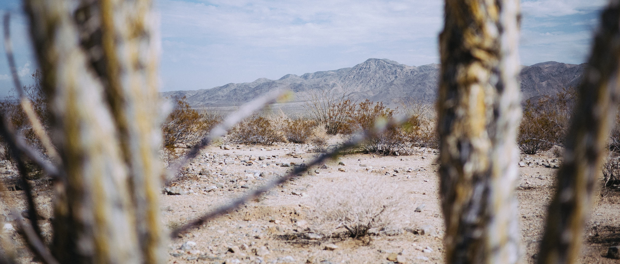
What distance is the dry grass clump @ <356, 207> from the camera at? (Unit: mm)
2363

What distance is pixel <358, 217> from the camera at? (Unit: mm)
2357

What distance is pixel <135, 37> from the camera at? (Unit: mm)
636

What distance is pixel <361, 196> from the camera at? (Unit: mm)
2437

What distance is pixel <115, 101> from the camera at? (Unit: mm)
625

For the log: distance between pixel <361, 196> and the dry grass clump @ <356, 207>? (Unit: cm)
10.2

